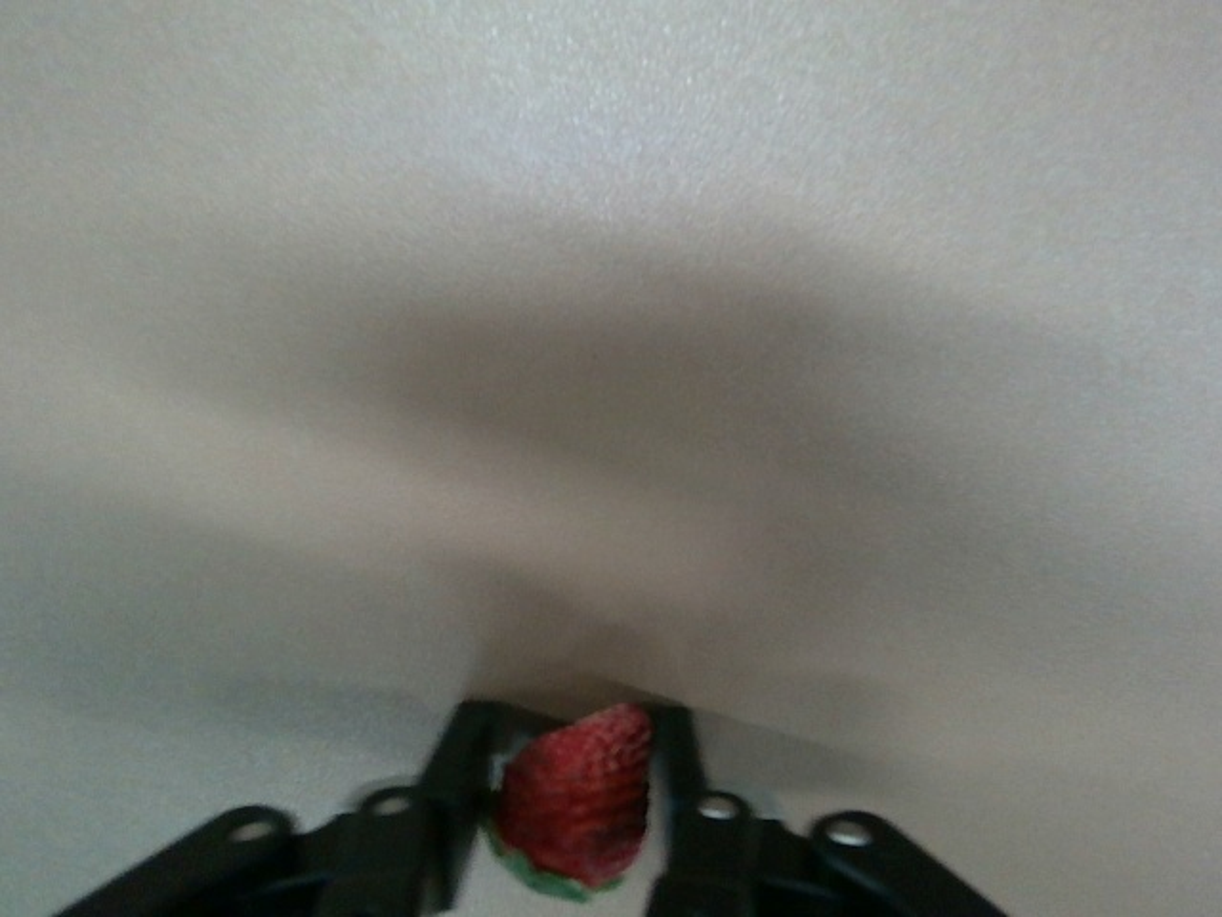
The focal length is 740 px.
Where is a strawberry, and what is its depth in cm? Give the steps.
Location: (569, 812)
Endpoints: (498, 796), (645, 803)
Size in the image = √((645 - 498)² + (803 - 796)²) = 147 px
Actual size ≈ 2.7 cm
Depth = focal length · actual size / size in the image = 740 · 2.7 / 147 = 13.6 cm
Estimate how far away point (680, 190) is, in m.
0.116
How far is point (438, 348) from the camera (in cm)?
12.6
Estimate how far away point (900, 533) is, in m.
0.136
